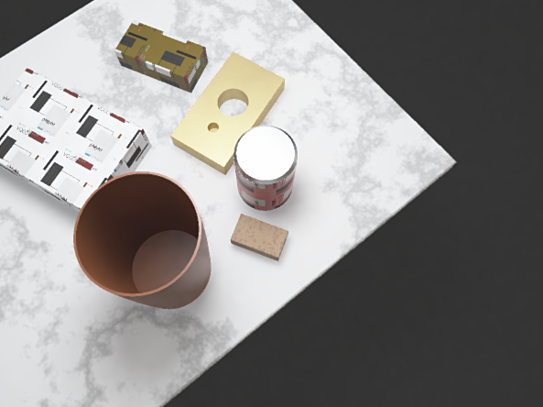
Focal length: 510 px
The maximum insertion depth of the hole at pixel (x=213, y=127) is 1.8cm.
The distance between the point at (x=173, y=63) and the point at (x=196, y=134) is 11.0cm.
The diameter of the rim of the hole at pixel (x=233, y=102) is 4.3cm.
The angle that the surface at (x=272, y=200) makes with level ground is 90 deg.
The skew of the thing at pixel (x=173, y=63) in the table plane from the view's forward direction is 70 deg.
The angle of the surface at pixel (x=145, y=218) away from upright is 3 deg.
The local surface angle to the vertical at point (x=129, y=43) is 90 deg.
